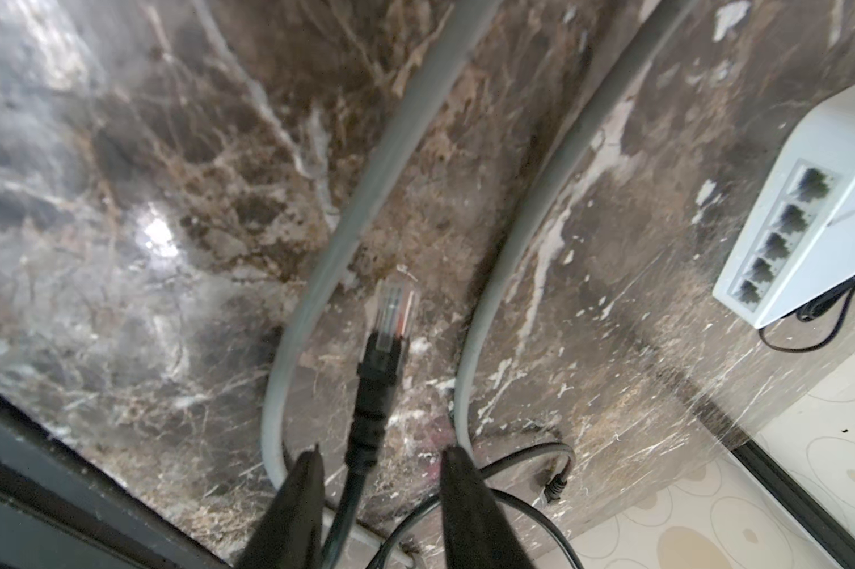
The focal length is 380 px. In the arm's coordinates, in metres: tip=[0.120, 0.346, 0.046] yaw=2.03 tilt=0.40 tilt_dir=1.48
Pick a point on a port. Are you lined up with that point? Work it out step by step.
Port: pixel (812, 188)
Spot straight below the gripper: (374, 455)
Gap right in the picture: about 0.173 m
Gap up in the picture: about 0.030 m
Picture right, in the arm's axes = (cos(yaw), sin(yaw)) = (cos(2.03), sin(2.03)) = (-0.443, 0.896)
Picture up, in the arm's axes = (-sin(yaw), cos(yaw)) = (-0.896, -0.443)
Move = gap right * picture right + gap up * picture up = 0.173 * (-0.443, 0.896) + 0.030 * (-0.896, -0.443) = (-0.104, 0.142) m
New position = tip + move = (0.120, 0.346) + (-0.104, 0.142) = (0.016, 0.488) m
Distance to move = sqrt((-0.104)^2 + 0.142^2) = 0.176 m
Lined up (within 0.02 m)? 0.176 >= 0.02, so no
